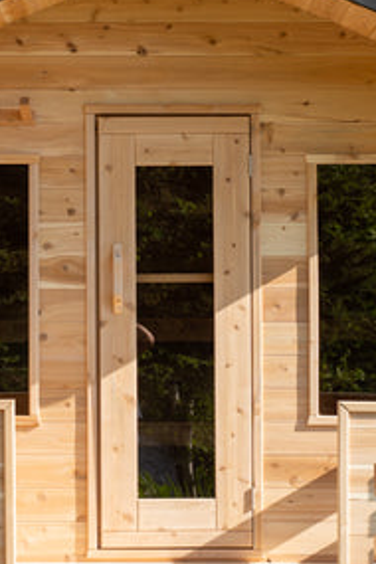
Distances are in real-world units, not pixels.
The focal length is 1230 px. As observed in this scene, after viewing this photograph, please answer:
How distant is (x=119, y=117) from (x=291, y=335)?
1.34 m

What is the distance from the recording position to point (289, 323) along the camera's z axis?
594 cm

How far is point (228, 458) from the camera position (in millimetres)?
5866

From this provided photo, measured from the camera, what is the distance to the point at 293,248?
5.97 meters

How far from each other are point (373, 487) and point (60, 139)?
2222 millimetres

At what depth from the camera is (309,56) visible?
6.00 meters

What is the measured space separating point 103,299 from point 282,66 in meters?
1.42

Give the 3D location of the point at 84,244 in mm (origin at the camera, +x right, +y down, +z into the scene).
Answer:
(-499, -180, 5917)

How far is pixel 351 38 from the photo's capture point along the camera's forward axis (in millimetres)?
5985

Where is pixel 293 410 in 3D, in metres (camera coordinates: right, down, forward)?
(0.51, 0.62, 5.91)

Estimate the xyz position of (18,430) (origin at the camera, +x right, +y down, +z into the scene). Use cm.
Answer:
(-81, 71, 587)

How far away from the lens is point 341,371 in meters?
5.97

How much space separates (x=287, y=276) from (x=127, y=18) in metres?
1.47

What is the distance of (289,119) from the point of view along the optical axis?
5998 mm

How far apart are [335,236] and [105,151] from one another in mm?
1187

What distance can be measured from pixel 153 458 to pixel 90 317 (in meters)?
0.74

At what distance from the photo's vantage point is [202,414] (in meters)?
5.88

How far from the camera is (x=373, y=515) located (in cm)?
530
